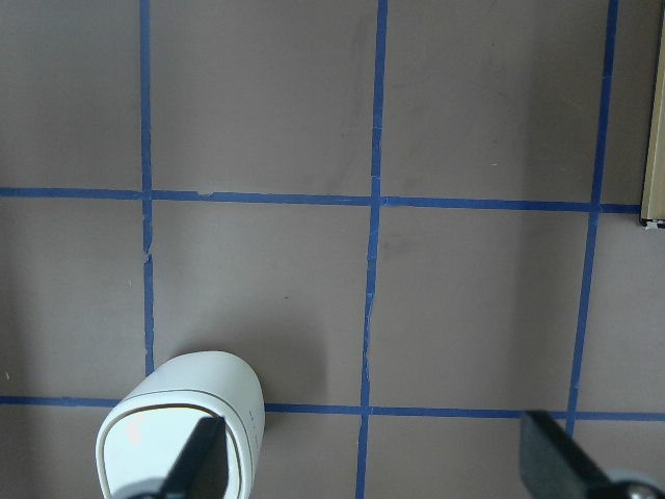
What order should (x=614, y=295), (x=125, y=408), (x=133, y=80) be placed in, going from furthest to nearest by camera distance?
(x=614, y=295) > (x=133, y=80) > (x=125, y=408)

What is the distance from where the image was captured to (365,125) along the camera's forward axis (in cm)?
50.3

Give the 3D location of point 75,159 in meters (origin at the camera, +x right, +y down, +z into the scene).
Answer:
(-0.277, -0.091, 0.504)

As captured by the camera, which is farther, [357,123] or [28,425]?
[28,425]

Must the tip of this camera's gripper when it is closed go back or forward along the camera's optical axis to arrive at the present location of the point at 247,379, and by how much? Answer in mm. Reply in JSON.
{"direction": "forward", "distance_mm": 342}

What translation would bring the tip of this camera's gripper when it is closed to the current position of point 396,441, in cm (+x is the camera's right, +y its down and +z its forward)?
(5.6, 16.6, 39.7)

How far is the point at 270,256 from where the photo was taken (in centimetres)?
52.4

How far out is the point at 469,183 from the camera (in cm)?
51.3

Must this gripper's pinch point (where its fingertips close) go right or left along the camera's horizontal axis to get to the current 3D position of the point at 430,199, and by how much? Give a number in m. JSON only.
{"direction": "right", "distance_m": 0.088}

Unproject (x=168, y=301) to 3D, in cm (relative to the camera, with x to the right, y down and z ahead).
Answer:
(-18.8, 6.2, 53.0)

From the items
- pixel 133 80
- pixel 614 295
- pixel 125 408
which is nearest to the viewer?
pixel 125 408

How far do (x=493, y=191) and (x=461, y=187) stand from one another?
34mm

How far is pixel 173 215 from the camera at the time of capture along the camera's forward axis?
1.690 ft

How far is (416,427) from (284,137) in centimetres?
35.9

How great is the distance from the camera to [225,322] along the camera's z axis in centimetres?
53.5

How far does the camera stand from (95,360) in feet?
1.772

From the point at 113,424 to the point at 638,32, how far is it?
0.631 m

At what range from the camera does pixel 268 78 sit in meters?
0.495

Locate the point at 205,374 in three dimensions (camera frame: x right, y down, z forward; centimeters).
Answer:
(-12.8, 12.4, 46.1)

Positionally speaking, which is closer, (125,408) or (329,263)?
(125,408)

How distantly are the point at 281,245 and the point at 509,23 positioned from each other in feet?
1.083

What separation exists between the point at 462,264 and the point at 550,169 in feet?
0.446

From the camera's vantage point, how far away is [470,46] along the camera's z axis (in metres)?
0.492

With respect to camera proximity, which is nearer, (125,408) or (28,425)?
(125,408)

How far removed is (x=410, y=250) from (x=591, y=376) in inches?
10.06

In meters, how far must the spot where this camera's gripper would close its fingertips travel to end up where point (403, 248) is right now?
0.373

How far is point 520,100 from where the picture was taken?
19.71 inches
